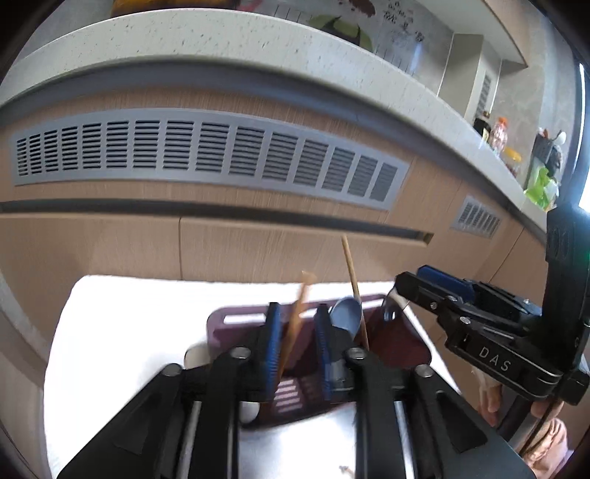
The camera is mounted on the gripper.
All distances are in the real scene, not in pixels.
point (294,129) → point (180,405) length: 0.247 meters
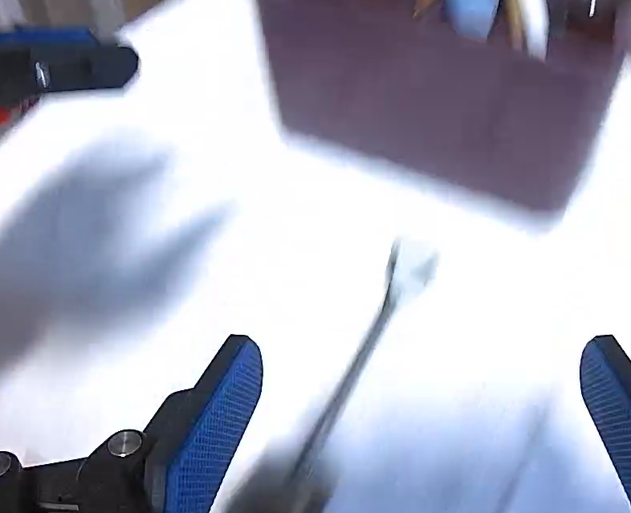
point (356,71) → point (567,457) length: 0.196 meters
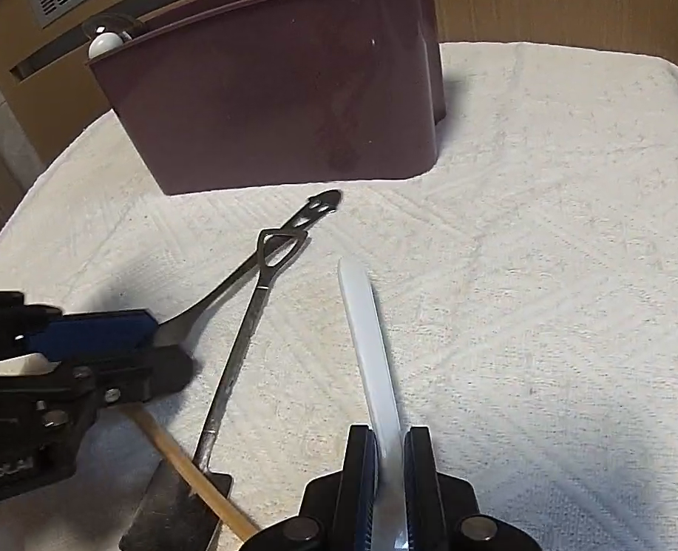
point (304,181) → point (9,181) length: 0.682 meters
